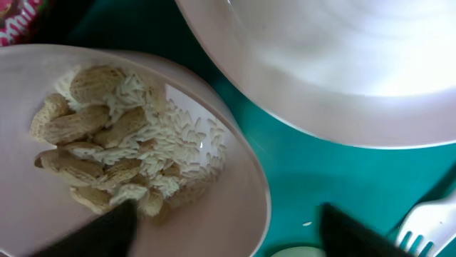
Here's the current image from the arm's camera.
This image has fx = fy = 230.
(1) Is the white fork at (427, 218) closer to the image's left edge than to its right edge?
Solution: no
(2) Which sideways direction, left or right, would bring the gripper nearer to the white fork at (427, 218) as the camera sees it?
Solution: right
